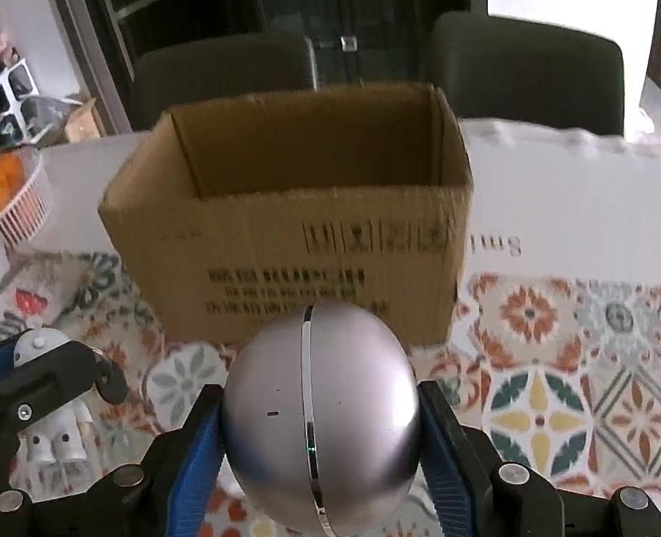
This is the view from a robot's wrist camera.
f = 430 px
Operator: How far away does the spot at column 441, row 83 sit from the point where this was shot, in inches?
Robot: 27.6in.
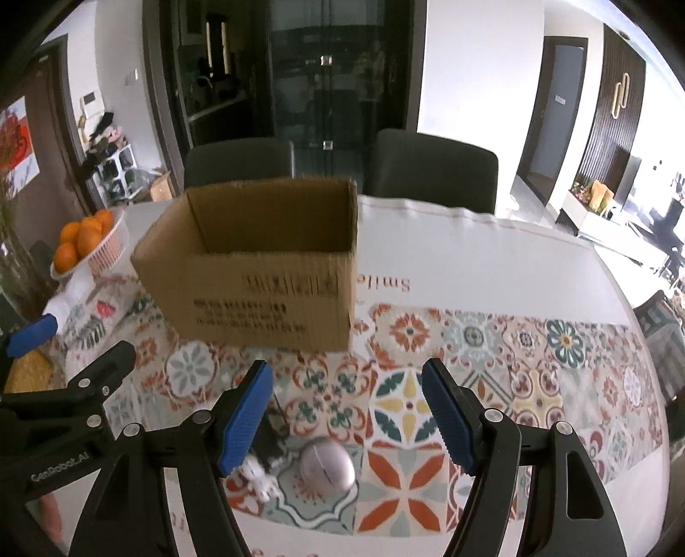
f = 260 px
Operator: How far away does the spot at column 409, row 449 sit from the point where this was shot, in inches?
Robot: 9.3in.
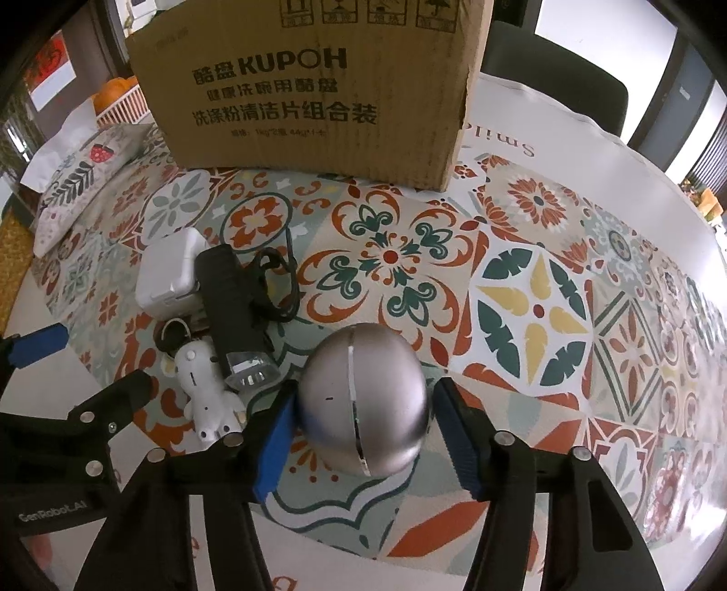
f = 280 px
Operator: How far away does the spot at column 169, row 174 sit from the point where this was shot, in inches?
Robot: 7.8in.
